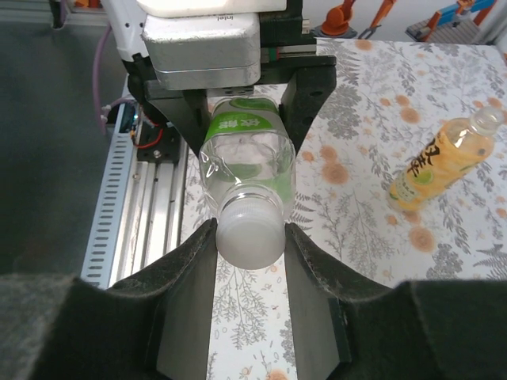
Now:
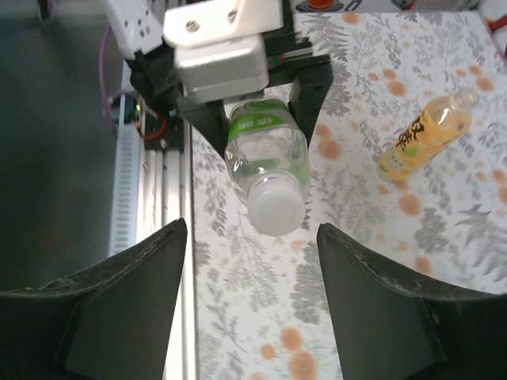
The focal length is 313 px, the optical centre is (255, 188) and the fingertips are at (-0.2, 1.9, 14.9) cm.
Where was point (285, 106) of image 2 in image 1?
[276, 108]
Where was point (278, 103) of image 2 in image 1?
[268, 104]
